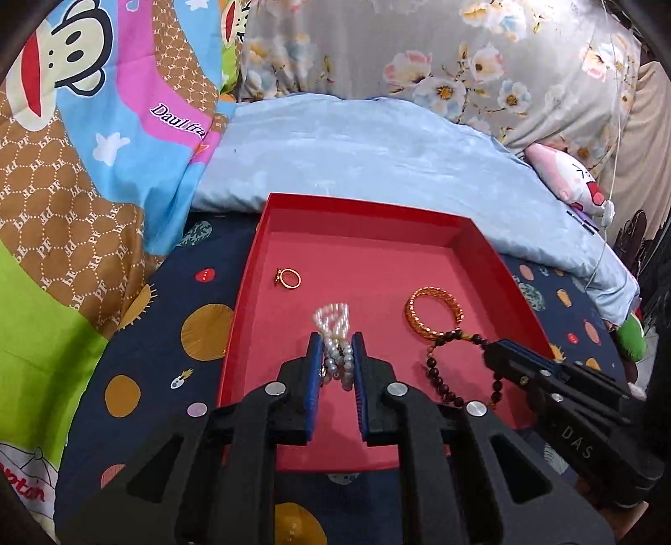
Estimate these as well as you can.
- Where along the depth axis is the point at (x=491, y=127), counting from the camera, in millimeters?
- 840 millimeters.
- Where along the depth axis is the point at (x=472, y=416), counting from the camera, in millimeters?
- 56 millimeters.
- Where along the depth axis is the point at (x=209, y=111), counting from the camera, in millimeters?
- 362 millimeters.
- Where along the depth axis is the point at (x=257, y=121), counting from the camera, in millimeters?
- 507 millimeters.
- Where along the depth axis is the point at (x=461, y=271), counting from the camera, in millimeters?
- 282 millimeters.
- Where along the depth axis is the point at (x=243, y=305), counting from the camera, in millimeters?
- 161 millimeters.
